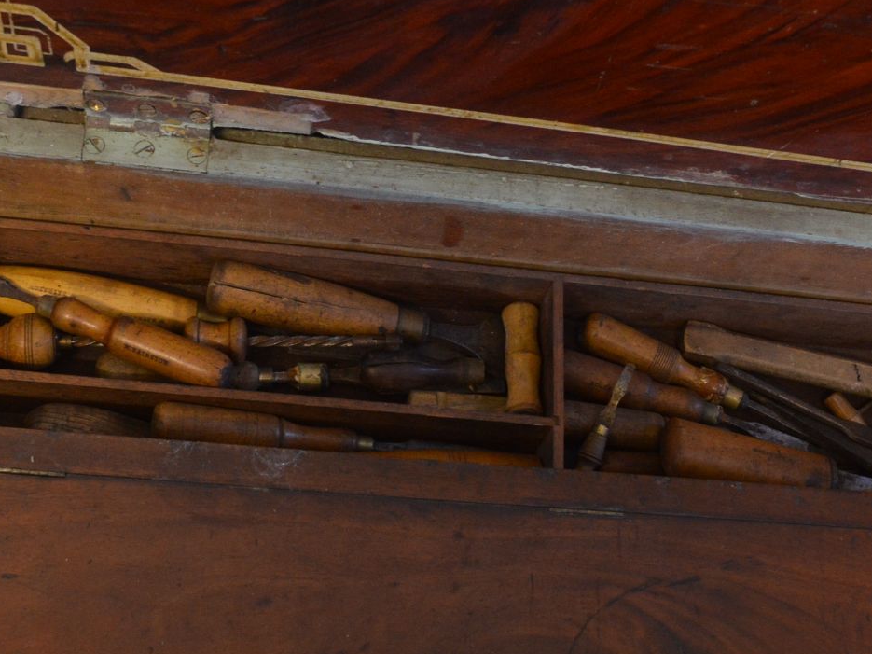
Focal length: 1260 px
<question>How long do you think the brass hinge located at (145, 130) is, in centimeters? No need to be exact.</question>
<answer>Around 8 centimeters long.</answer>
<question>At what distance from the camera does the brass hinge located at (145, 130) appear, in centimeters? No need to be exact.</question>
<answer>It's 79 centimeters away.</answer>
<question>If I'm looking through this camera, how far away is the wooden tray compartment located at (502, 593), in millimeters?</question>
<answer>About 755 millimeters.</answer>
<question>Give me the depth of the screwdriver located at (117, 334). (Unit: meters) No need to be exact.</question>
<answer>0.83 meters from the camera.</answer>
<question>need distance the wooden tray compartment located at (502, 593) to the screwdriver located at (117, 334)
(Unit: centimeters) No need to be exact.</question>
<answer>31 centimeters or so.</answer>
